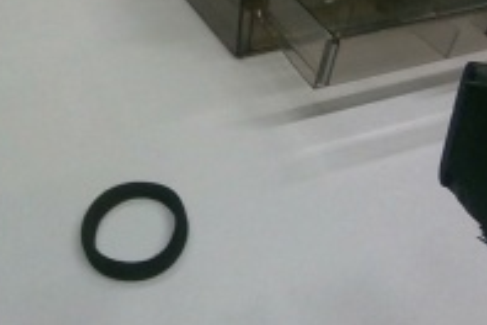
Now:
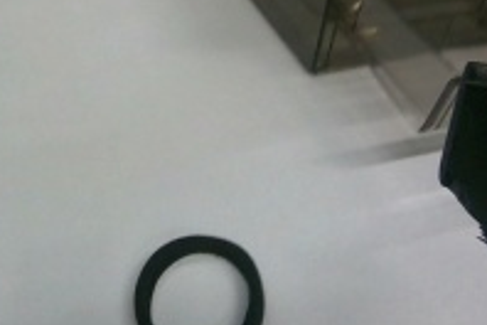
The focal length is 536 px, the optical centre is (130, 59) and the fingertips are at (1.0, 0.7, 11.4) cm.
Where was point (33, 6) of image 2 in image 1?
out of view
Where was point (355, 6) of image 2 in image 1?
out of view
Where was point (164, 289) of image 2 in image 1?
[108, 224]
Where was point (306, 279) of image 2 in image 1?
[226, 212]
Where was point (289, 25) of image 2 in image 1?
[219, 21]
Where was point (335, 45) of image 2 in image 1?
[254, 32]
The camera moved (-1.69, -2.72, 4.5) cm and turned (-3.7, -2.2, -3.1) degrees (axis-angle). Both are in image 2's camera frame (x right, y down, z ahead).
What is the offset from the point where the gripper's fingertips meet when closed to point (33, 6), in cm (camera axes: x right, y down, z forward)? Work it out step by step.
Match in image 1: out of view, so can't triangulate
Depth ≈ 35.3 cm
Right of the camera = (x − centre x) × depth ÷ focal length = (33 − 130) × 35.3 ÷ 536 = -6.4 cm
Down from the camera = (y − centre y) × depth ÷ focal length = (6 − 59) × 35.3 ÷ 536 = -3.5 cm
From the fingertips = (right, down, depth) − fingertips = (-6.4, -3.5, 35.3) − (1.0, 0.7, 11.4) = (-7.4, -4.2, 23.9) cm
Is that point where the fingertips would close? no
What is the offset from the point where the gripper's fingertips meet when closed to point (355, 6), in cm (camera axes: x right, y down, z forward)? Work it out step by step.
Match in image 1: out of view, so can't triangulate
Depth ≈ 25.4 cm
Right of the camera = (x − centre x) × depth ÷ focal length = (355 − 130) × 25.4 ÷ 536 = 10.7 cm
Down from the camera = (y − centre y) × depth ÷ focal length = (6 − 59) × 25.4 ÷ 536 = -2.5 cm
From the fingertips = (right, down, depth) − fingertips = (10.7, -2.5, 25.4) − (1.0, 0.7, 11.4) = (9.7, -3.2, 14.0) cm
Is that point where the fingertips would close? no
